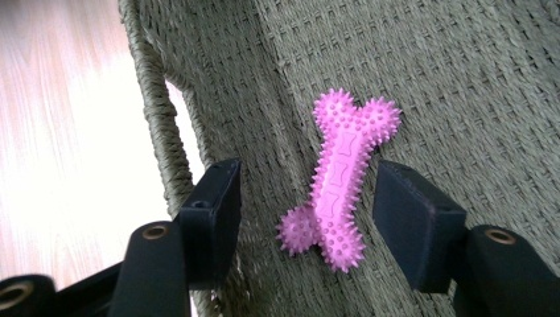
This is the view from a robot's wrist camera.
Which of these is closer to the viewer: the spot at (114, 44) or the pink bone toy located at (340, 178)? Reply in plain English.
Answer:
Of the spot at (114, 44) and the pink bone toy located at (340, 178), the lower depth value goes to the pink bone toy located at (340, 178).
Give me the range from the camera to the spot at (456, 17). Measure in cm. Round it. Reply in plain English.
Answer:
From the lens, the spot at (456, 17) is about 22 centimetres away.
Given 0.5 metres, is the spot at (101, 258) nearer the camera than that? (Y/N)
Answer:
Y.
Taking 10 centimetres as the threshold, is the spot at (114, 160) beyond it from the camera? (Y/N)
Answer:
Y.
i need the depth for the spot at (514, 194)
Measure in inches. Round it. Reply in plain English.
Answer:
The depth of the spot at (514, 194) is 8 inches.
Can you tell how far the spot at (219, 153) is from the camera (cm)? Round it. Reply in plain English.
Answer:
The spot at (219, 153) sits 18 centimetres from the camera.
